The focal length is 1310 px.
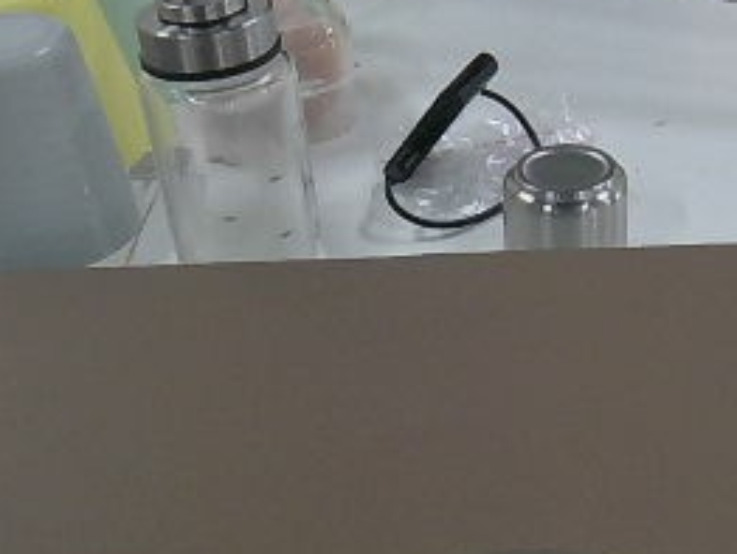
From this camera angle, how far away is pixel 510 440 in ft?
1.197

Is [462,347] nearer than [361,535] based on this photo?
No

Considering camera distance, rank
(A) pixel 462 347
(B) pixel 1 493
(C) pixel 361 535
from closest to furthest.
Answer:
(C) pixel 361 535 < (B) pixel 1 493 < (A) pixel 462 347

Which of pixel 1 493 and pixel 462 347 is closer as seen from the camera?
pixel 1 493

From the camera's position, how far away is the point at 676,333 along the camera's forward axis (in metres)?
0.399

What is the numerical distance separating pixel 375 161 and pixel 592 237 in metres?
0.183

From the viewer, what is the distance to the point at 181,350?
41.7 cm

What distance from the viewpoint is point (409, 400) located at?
0.384m

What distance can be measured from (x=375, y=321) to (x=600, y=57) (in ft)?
1.472

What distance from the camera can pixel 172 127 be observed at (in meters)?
0.487

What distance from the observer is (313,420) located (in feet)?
1.250

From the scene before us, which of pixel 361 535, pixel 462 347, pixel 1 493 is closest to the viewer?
pixel 361 535

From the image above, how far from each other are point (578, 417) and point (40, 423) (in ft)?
0.522

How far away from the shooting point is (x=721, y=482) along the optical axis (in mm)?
342

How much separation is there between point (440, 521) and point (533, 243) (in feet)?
0.902

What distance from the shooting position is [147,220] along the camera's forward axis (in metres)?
0.542

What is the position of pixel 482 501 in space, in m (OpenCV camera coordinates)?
(0.030, 0.060, 0.345)

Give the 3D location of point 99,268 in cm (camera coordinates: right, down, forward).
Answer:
(-9.3, -0.2, 46.3)

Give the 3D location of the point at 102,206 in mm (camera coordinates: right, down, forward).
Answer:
(-101, -26, 509)

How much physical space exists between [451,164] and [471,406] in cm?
33.7

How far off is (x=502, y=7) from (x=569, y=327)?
0.531 metres

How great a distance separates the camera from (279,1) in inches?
29.85
